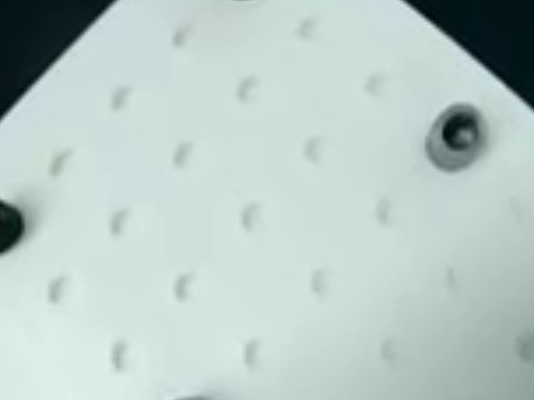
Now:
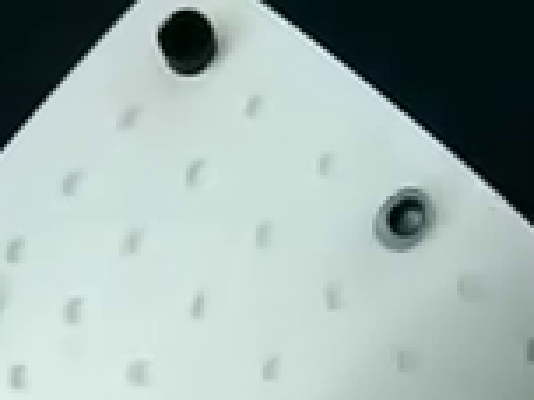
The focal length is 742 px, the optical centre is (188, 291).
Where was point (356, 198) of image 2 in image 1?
[408, 116]
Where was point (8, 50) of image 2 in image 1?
out of view
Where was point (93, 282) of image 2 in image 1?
[139, 193]
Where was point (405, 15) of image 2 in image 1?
out of view
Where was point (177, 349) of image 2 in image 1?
[224, 262]
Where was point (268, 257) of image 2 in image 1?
[320, 173]
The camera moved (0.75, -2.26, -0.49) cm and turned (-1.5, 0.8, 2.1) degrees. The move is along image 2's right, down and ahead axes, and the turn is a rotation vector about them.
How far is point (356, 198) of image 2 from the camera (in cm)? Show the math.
Same point in image 1: (408, 116)
Lens distortion: too large to triangulate
Estimated depth: about 15.4 cm
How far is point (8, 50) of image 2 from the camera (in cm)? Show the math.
Same point in image 1: out of view, so can't triangulate
Estimated depth: about 17.8 cm
